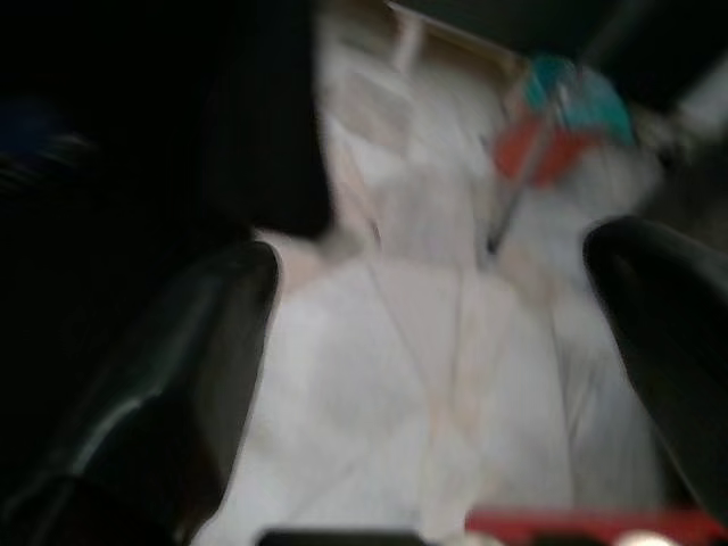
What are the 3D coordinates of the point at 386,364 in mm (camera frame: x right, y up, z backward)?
(38, -184, -848)

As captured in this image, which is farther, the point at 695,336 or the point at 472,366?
the point at 472,366

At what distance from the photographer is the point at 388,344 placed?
2.859 ft

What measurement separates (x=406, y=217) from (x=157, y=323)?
1011 millimetres

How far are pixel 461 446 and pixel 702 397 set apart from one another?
2.655 ft

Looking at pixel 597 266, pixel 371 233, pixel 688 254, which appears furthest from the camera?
pixel 371 233

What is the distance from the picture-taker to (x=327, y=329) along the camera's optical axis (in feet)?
2.790

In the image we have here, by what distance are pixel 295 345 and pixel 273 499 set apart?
0.817 ft

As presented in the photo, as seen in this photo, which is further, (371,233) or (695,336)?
(371,233)

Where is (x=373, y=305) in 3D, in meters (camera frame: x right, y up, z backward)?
(0.016, -0.080, -0.906)

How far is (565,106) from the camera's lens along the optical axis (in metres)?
0.927

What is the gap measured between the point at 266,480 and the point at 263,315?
687 millimetres

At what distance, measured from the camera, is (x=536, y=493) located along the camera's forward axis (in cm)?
80.6

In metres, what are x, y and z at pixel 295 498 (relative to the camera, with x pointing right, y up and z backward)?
(-0.105, -0.351, -0.685)

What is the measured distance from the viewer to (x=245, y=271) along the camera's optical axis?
0.255 feet

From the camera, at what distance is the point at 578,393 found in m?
0.946

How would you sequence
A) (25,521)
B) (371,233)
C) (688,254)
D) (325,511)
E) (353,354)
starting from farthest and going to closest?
1. (371,233)
2. (353,354)
3. (325,511)
4. (688,254)
5. (25,521)

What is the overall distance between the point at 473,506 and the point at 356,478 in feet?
0.677

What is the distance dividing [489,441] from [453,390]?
0.108 m

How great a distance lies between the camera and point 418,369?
86.1cm

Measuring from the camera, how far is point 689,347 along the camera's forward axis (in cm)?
6.8

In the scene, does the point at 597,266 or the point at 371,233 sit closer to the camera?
the point at 597,266

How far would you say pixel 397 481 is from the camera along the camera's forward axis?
74.5 cm
